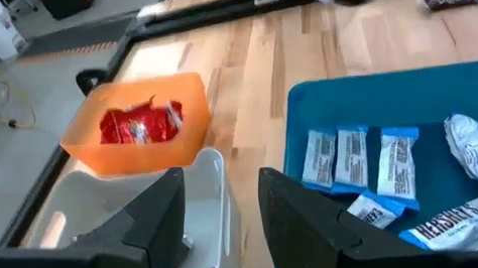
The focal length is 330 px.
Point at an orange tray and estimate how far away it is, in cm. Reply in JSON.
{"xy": [110, 159], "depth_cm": 41.4}
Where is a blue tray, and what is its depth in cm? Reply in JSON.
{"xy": [409, 97], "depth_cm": 32.3}
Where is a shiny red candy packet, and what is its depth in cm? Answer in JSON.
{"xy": [145, 124], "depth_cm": 42.4}
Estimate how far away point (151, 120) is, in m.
0.42
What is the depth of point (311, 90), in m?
0.35
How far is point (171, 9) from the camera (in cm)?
76.1
